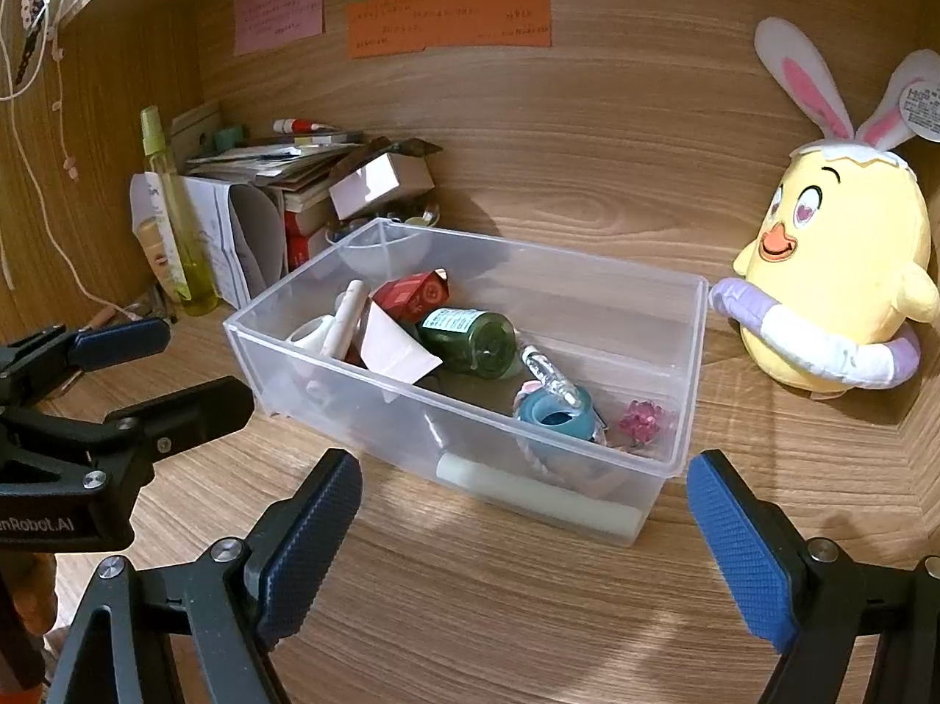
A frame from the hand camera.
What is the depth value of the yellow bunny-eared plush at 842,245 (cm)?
That's 21.2 centimetres.

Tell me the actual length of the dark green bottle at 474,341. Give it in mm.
Best guess, 63 millimetres.

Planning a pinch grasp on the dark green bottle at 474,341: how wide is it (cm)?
I'd put it at 3.9 centimetres.

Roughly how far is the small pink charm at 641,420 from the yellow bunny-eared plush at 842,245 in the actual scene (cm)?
Estimated: 16.3 centimetres.

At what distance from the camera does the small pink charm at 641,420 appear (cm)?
I'd say 26.7 centimetres.

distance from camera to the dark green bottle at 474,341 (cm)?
It's 26.4 centimetres away.

